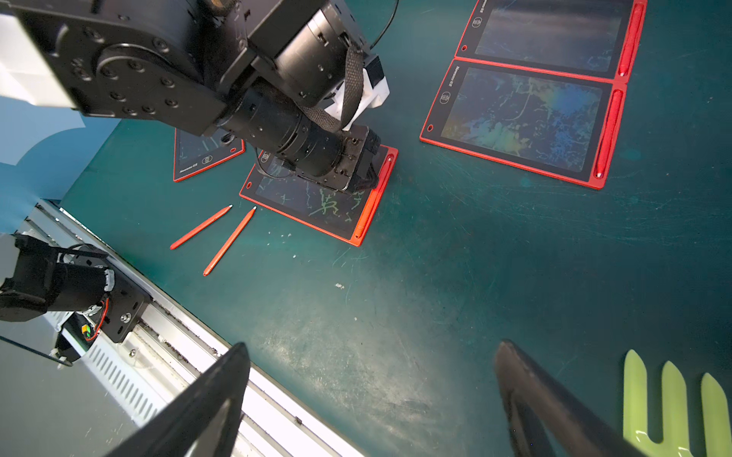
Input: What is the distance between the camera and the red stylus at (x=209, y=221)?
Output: It's roughly 41.2 cm from the lens.
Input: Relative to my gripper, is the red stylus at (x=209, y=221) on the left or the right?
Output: Left, that's it.
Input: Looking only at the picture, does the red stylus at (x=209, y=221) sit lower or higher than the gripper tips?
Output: In the picture, the red stylus at (x=209, y=221) appears higher than the gripper tips.
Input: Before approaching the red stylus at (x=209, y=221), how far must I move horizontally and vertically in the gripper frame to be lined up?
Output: It's 25.9 cm left and 10.3 cm down.
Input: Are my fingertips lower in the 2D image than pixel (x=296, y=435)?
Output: No.
